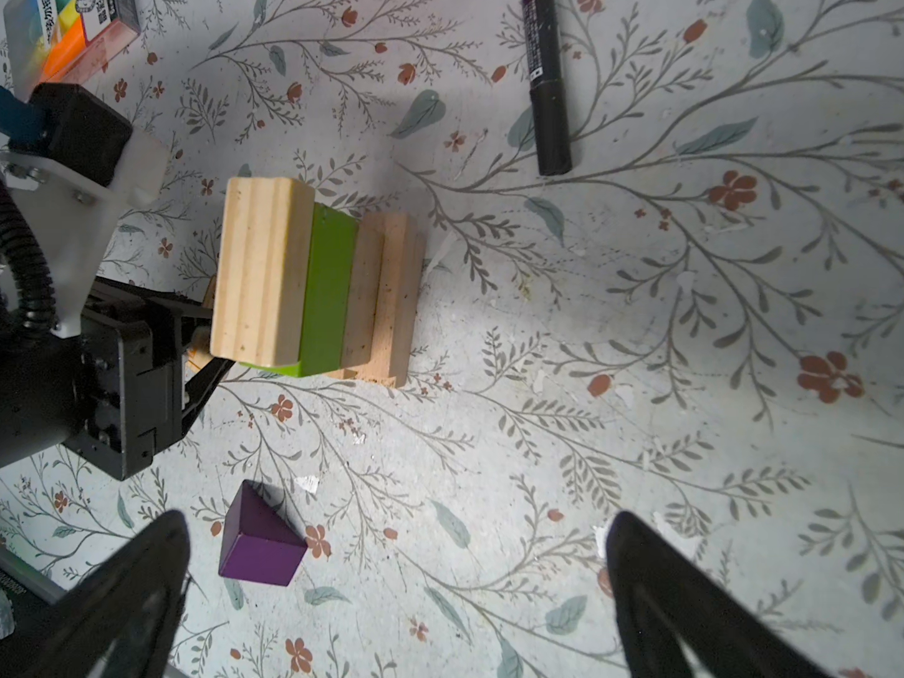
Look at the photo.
**On screen, is the purple block at pixel 264,549 positioned down or up compared with the lime-green block at pixel 335,229?
a) up
b) down**
b

**Should the robot move its gripper left or right to line up with the lime-green block at pixel 335,229?
a) right
b) left**
b

**Moving left or right — which one takes the gripper away from the purple block at pixel 264,549?
a) right
b) left**
a

**The lime-green block at pixel 335,229 is fixed. To meet it, should the purple block at pixel 264,549 go farther from the camera or closer to the camera? Select one of those two.
a) closer
b) farther**
a

